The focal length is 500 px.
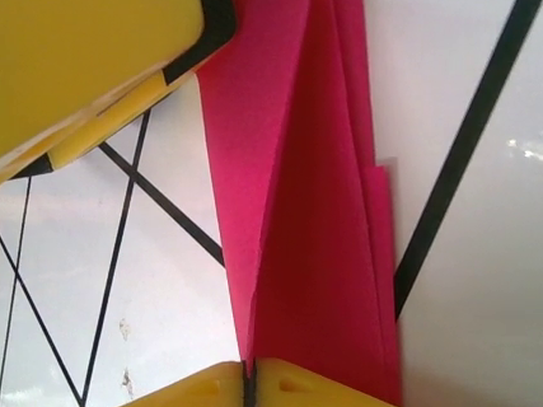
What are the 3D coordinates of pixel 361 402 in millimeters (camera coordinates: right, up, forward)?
(13, -29, 73)

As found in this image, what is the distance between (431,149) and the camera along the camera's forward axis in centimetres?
8.5

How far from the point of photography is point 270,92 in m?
0.106

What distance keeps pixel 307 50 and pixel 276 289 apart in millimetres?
48

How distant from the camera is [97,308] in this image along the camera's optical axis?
18.4cm

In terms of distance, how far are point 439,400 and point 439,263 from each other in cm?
2.2

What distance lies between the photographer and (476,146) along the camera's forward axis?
0.261ft

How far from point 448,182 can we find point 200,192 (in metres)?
0.070

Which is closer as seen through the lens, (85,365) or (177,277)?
(177,277)

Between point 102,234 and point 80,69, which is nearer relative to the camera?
point 80,69

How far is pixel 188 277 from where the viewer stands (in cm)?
13.8

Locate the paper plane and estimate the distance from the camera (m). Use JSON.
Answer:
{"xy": [304, 146], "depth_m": 0.100}

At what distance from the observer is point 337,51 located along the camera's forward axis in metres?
0.095

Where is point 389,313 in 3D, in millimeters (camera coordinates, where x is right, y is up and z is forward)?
(21, -19, 89)

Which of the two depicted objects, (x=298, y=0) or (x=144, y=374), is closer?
(x=298, y=0)

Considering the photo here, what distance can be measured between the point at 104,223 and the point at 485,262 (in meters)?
0.136

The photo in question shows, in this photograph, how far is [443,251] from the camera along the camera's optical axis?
8.4 cm

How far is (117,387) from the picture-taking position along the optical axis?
171 mm
